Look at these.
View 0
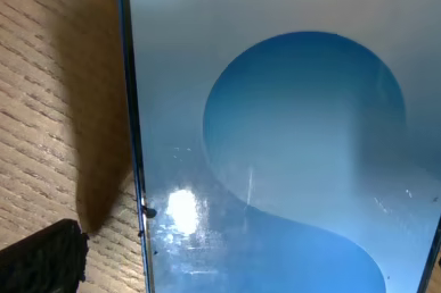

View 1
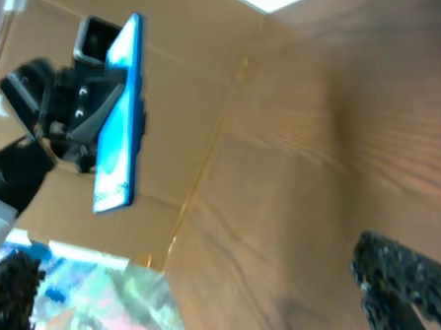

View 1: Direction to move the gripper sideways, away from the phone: right.
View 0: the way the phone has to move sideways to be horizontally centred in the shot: left.
